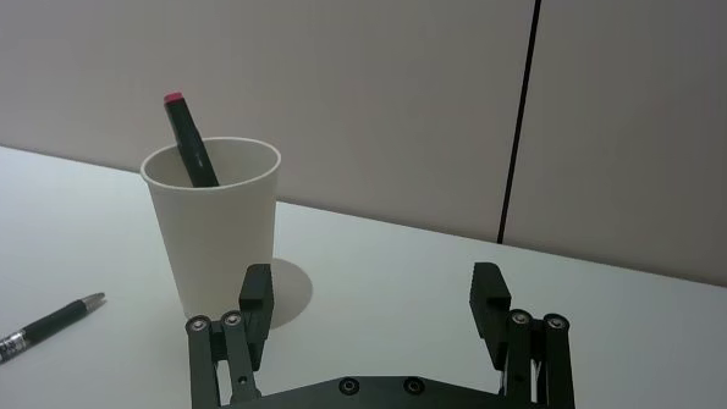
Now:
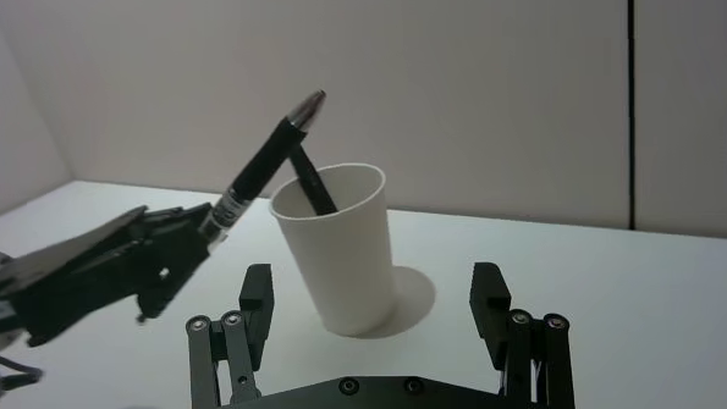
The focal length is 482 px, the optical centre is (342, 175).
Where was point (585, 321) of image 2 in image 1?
[457, 326]
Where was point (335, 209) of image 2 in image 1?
[218, 183]
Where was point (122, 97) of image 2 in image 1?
out of view
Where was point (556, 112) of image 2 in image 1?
[451, 121]
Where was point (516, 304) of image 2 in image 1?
[392, 305]
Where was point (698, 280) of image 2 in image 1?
[553, 293]
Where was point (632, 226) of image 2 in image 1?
[500, 240]
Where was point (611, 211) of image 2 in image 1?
[482, 224]
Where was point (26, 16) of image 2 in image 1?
out of view
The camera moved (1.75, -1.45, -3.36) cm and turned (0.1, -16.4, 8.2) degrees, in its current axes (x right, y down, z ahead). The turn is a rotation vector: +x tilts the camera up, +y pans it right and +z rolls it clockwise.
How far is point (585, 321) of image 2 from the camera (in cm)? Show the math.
Match in image 1: (457, 326)
Lens distortion: small
Corrected for the turn = (457, 326) rotated by (-0.1, 16.4, -8.2) degrees = (642, 315)
Shift in x = 642 - 585 = 57 px
Pixels from centre = 642 - 342 = 300 px
Depth = (focal length * move right - pixels from centre * move ahead) / shift = (482 * 1.75 - 300 * (-3.36)) / 57 = (843.5 - (-1008)) / 57 = 1851.5 / 57 = 32.5 cm
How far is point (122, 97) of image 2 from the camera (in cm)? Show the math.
Match in image 1: out of view, so can't triangulate
Depth: about 75.5 cm
